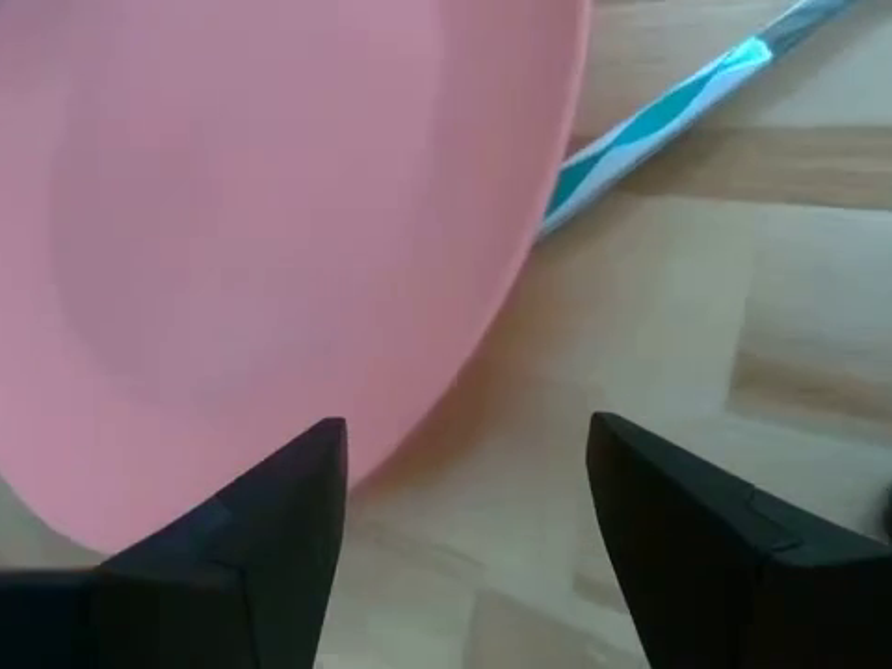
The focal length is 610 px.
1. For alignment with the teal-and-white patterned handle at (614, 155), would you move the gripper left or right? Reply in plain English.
For alignment with the teal-and-white patterned handle at (614, 155), the direction of travel is right.
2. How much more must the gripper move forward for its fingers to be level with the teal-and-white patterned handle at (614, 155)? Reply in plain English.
Measured along the approach axis, the fingertips are short of the teal-and-white patterned handle at (614, 155) by 3.8 cm.
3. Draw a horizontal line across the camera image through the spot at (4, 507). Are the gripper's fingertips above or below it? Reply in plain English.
In the camera image, the gripper's fingertips are above the spot at (4, 507).
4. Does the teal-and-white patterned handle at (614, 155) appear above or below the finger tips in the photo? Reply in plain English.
The teal-and-white patterned handle at (614, 155) appears above the finger tips in the photo.
